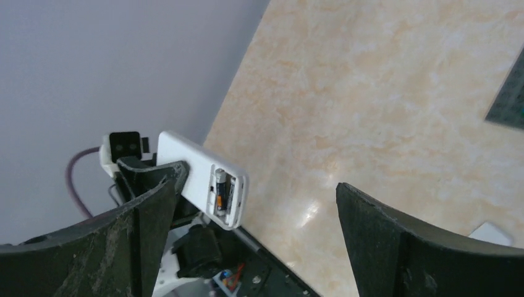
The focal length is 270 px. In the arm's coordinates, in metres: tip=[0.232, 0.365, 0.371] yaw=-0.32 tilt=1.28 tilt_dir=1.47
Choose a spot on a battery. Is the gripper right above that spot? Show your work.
Battery: pixel (220, 205)
Spot straight below the gripper: (389, 223)
Error right in the image ~ -0.073 m
Error up in the image ~ 0.000 m
Image right, in the arm's axes = (cos(yaw), sin(yaw)) = (cos(-0.32), sin(-0.32)) = (0.949, -0.315)
Image up, in the arm's axes = (-sin(yaw), cos(yaw)) = (0.315, 0.949)
Move = error right * image right + error up * image up = -0.073 * (0.949, -0.315) + 0.000 * (0.315, 0.949) = (-0.069, 0.023) m
Goal = tip + move = (0.232, 0.365) + (-0.069, 0.023) = (0.163, 0.388) m
Distance to move = sqrt((-0.069)**2 + 0.023**2) = 0.073 m
Lined up (within 0.02 m)? 0.073 >= 0.02, so no
